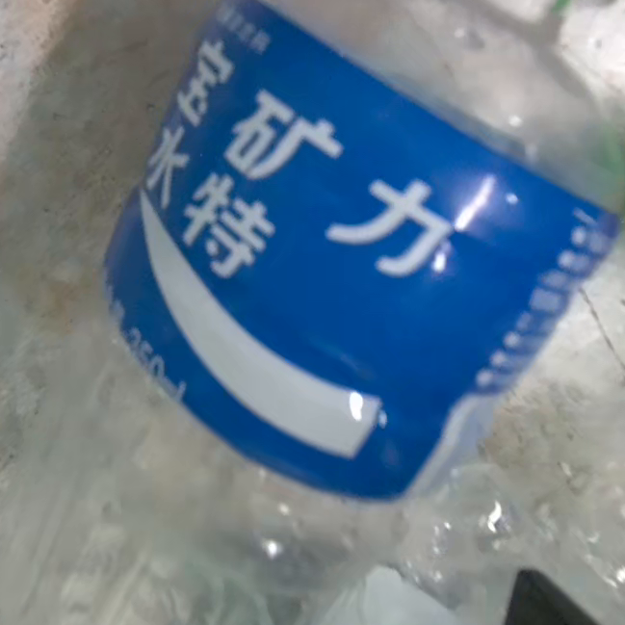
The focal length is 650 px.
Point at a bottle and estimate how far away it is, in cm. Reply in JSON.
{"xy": [372, 217], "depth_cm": 7.7}
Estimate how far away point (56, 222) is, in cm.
14.0
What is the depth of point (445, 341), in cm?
8.2
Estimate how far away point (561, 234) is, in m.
0.082
